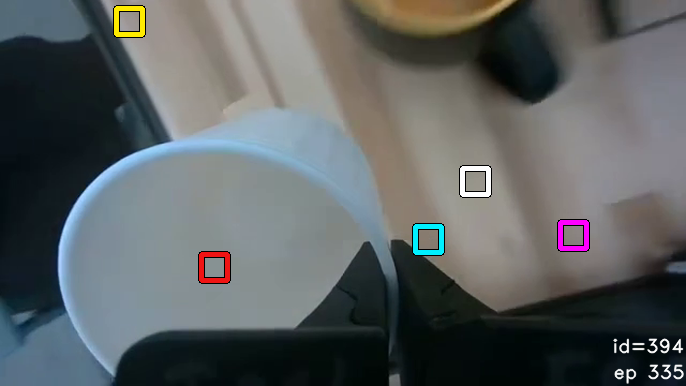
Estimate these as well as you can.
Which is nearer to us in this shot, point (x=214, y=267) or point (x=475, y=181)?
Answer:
point (x=214, y=267)
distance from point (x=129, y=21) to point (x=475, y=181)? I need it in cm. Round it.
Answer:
approx. 30 cm
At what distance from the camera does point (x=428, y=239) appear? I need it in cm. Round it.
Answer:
approx. 27 cm
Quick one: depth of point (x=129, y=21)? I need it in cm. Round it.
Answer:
approx. 28 cm
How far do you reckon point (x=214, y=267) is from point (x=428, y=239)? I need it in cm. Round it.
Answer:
approx. 18 cm
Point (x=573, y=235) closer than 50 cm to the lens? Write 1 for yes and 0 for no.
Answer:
1
